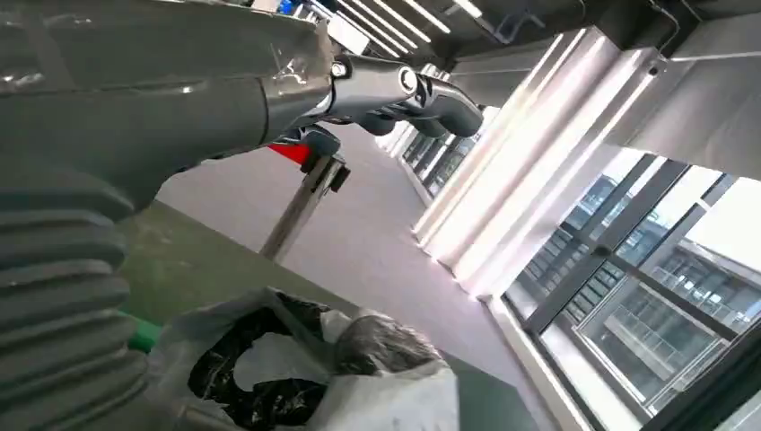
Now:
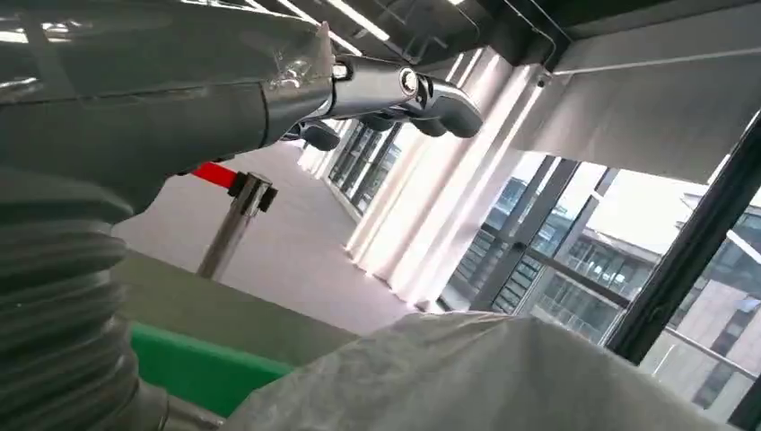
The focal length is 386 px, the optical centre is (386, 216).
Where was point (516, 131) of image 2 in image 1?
[614, 124]
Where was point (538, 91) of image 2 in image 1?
[649, 79]
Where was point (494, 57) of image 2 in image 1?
[600, 39]
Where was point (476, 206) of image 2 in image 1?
[558, 202]
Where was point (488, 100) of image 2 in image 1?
[585, 87]
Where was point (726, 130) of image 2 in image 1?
out of view
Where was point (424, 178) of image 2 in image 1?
[502, 166]
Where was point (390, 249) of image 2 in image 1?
[458, 237]
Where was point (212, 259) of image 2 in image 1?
[279, 234]
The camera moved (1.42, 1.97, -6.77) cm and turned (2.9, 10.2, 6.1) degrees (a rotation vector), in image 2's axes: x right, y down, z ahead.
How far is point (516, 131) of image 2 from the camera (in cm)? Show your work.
Match in image 1: (614, 124)
Lens distortion: small
With the camera's turn undone = (614, 124) rotated by (-2.9, -10.2, -6.1) degrees = (519, 133)
Disparity in x = 519 − 516 = 3 px, too small to triangulate
Depth ≈ 326.7 cm
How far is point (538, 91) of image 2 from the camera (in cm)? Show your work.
Match in image 1: (649, 79)
Lens distortion: small
With the camera's turn undone = (649, 79) rotated by (-2.9, -10.2, -6.1) degrees = (542, 91)
Disparity in x = 542 − 538 = 4 px, too small to triangulate
Depth ≈ 321.8 cm
